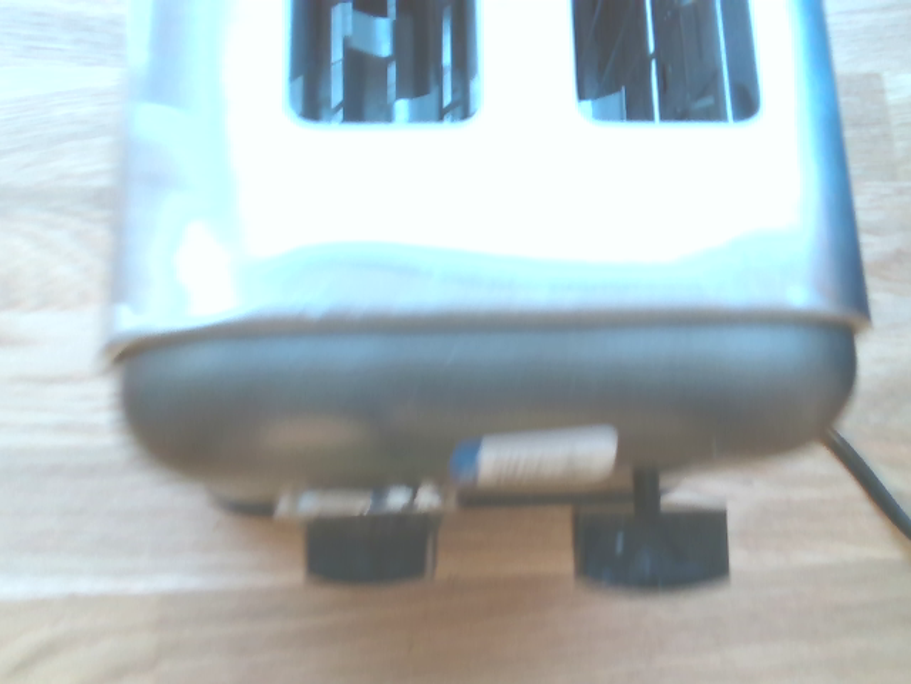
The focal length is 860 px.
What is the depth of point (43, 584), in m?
0.312
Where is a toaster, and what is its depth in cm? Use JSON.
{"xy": [484, 392], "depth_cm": 15.7}
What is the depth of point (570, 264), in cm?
15.8
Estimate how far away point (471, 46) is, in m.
0.175
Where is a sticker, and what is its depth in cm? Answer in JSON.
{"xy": [547, 458], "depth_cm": 16.3}
